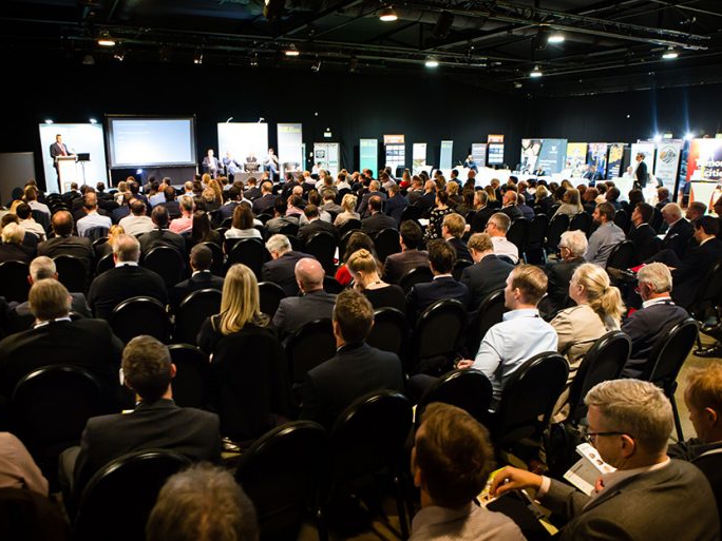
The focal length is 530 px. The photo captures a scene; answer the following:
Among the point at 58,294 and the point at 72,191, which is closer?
the point at 58,294

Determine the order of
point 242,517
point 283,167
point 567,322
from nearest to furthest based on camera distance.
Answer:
point 242,517, point 567,322, point 283,167

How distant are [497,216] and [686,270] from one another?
7.20 ft

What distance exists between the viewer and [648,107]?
64.9 ft

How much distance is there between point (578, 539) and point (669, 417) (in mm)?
527

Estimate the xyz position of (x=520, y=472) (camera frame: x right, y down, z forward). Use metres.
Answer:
(0.62, 0.79, 2.11)

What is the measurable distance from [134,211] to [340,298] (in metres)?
5.47

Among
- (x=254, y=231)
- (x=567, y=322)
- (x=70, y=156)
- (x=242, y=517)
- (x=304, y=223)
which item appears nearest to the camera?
(x=242, y=517)

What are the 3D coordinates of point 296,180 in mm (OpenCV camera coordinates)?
(-1636, -2254, 13363)

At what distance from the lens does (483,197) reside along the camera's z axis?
30.8 ft

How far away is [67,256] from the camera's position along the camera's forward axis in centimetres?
553

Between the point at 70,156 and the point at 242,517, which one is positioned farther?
the point at 70,156

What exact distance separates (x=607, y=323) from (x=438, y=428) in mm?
2537

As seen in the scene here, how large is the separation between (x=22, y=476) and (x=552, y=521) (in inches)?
85.8

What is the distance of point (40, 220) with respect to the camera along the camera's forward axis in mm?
9133

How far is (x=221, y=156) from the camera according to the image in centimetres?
1948

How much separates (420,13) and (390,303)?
1043 cm

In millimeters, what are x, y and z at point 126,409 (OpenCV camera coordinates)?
(-1493, 885, 3347)

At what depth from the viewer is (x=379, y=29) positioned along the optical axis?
16.8 m

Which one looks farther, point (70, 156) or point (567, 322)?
point (70, 156)

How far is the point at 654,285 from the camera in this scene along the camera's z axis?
3.77m

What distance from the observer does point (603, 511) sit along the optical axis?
5.59 feet

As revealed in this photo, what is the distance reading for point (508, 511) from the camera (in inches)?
74.9
